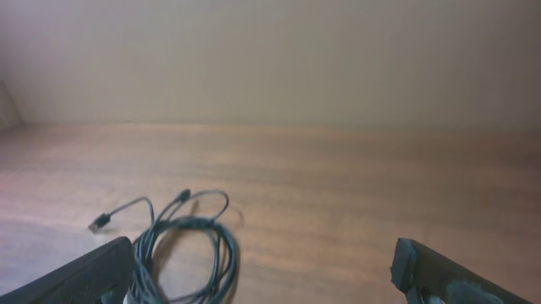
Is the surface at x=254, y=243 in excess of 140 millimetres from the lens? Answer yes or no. Yes.
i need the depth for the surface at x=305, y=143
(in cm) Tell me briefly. The z-distance from the camera to the surface at x=305, y=143 is 55.8 centimetres.
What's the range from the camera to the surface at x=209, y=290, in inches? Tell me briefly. Relative to the camera, the surface at x=209, y=290 sits at a depth of 10.8 inches.
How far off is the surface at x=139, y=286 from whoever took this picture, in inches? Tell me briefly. From where the picture was taken, the surface at x=139, y=286 is about 11.0 inches away.
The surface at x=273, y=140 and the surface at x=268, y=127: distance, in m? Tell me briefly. Measured point to point, the surface at x=273, y=140 and the surface at x=268, y=127 are 0.078 metres apart.
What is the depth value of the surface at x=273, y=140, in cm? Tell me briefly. From where the picture was taken, the surface at x=273, y=140 is about 58.1 centimetres away.
